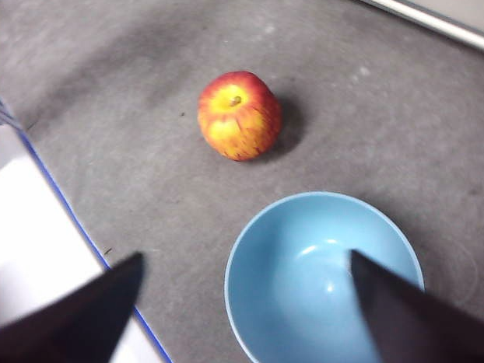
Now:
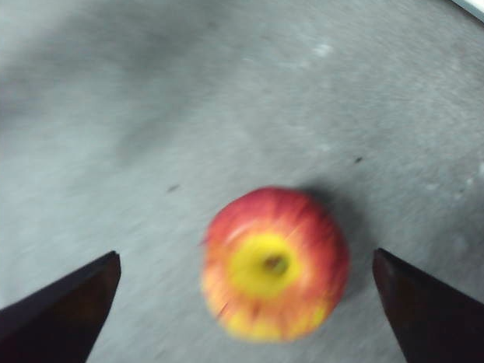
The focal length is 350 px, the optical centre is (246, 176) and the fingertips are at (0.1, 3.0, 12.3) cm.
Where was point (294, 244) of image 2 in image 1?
[243, 86]
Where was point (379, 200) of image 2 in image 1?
[305, 97]
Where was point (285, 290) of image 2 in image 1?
[239, 108]
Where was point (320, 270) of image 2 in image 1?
[257, 96]
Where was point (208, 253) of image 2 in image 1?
[200, 105]
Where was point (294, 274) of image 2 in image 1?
[244, 101]
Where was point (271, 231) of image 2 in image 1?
[231, 84]
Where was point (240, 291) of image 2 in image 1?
[216, 113]
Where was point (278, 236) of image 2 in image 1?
[235, 85]
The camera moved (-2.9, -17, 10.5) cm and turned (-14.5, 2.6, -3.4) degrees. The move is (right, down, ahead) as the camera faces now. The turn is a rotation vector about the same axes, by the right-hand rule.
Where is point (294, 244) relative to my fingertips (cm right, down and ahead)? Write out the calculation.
In image 1: (243, 86)
Lens distortion: small
Without the rotation = (243, 86) rotated by (14.5, -2.6, 3.4) degrees = (235, -18)
Disparity in y = -18 - 244 = -262 px
Pixels from centre = -18 - 176 = -194 px
Depth = (focal length * move down - pixels from centre * move ahead) / disparity = (350 * (-17) - (-194) * 10.5) / (-262) = (-5950 - (-2037)) / (-262) = -3913 / (-262) = 14.9 cm
Right of the camera = (x - centre x) * depth / focal length = (294 - 246) * 14.9 / 350 = 2.0 cm
Down from the camera = (y - centre y) * depth / focal length = (244 - 176) * 14.9 / 350 = 2.9 cm
From the fingertips = (right, down, depth) - fingertips = (2.0, 2.9, 14.9) - (0.1, 3.0, 12.3) = (1.9, -0.1, 2.6) cm
Between the fingers? no
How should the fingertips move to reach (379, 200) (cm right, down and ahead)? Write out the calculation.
In image 1: (305, 97)
Lens distortion: small
Without the rotation = (305, 97) rotated by (14.5, -2.6, 3.4) degrees = (301, 1)
Disparity in y = 1 - 200 = -199 px
Pixels from centre = 1 - 176 = -175 px
Depth = (focal length * move down - pixels from centre * move ahead) / disparity = (350 * (-17) - (-175) * 10.5) / (-199) = (-5950 - (-1837.5)) / (-199) = -4112.5 / (-199) = 20.7 cm
Right of the camera = (x - centre x) * depth / focal length = (379 - 246) * 20.7 / 350 = 7.9 cm
Down from the camera = (y - centre y) * depth / focal length = (200 - 176) * 20.7 / 350 = 1.4 cm
From the fingertips = (right, down, depth) - fingertips = (7.9, 1.4, 20.7) - (0.1, 3.0, 12.3) = (7.8, -1.6, 8.4) cm
Between the fingers? no
